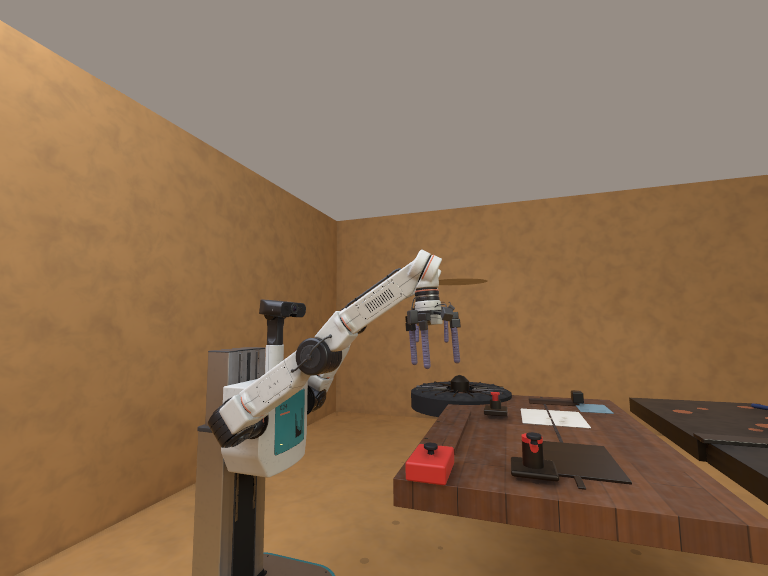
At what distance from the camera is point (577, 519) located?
36.70 inches

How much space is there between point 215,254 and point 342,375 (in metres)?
2.742

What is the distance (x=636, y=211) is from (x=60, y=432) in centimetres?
552.7

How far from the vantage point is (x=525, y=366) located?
14.767 feet

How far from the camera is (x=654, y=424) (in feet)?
5.828

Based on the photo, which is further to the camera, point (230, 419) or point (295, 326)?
point (295, 326)

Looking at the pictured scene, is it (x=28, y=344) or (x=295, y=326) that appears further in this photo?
(x=295, y=326)

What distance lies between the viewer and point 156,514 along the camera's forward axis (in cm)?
241.4

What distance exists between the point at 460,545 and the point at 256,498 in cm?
128.3

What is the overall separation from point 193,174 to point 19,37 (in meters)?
1.189

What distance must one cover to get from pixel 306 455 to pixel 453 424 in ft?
7.815

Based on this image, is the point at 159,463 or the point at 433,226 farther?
the point at 433,226

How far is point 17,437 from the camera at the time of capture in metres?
1.863

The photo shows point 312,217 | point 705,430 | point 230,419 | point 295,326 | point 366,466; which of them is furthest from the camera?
point 312,217

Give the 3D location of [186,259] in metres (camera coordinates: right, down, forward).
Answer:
(-1.566, -0.226, 2.894)

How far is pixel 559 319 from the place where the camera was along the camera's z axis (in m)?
4.427

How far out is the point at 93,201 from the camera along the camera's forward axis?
2.254 m

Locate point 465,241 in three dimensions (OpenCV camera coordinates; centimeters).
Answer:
(108.9, -62.1, 487.8)

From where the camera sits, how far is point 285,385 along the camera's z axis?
1035mm

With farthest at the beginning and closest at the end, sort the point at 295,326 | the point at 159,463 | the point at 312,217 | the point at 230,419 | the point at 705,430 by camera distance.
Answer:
the point at 312,217 > the point at 295,326 > the point at 159,463 > the point at 705,430 > the point at 230,419

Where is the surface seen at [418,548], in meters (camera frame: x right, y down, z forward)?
(0.191, 1.445, 2.025)

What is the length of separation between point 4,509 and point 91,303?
1.088 m

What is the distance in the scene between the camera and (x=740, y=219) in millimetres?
3949
